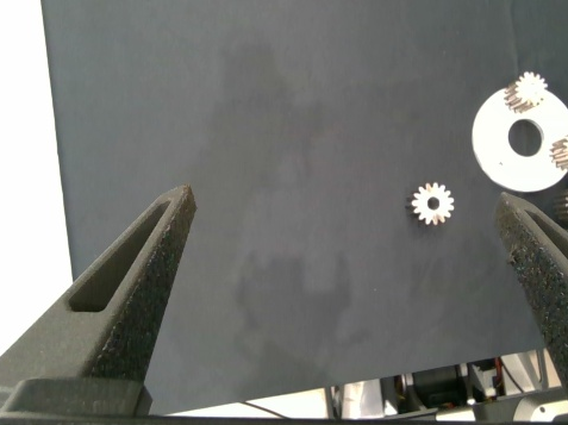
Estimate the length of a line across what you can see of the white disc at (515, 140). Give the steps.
Actual size ≈ 10.9 cm
Edges: (472, 139), (553, 141)
Size in the image = √((553 − 472)² + (141 − 139)²) = 81 px
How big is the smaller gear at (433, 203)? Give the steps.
Actual size ≈ 5.0 cm
Edges: (411, 203), (453, 203)
Size in the image = 453 − 411 = 42 px
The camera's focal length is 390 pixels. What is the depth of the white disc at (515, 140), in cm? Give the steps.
Depth = focal length × actual size ÷ size in the image = 390 × 10.9 ÷ 81 = 52.5 cm
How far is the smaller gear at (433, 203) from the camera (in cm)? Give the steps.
Depth = focal length × actual size ÷ size in the image = 390 × 5.0 ÷ 42 = 46.4 cm
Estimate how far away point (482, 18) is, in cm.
51.6
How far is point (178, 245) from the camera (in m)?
0.115
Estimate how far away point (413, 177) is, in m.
0.493
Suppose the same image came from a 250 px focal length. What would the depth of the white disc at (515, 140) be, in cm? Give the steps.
Depth = focal length × actual size ÷ size in the image = 250 × 10.9 ÷ 81 = 33.6 cm
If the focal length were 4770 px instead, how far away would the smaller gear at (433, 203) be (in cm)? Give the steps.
Depth = focal length × actual size ÷ size in the image = 4770 × 5.0 ÷ 42 = 567.9 cm
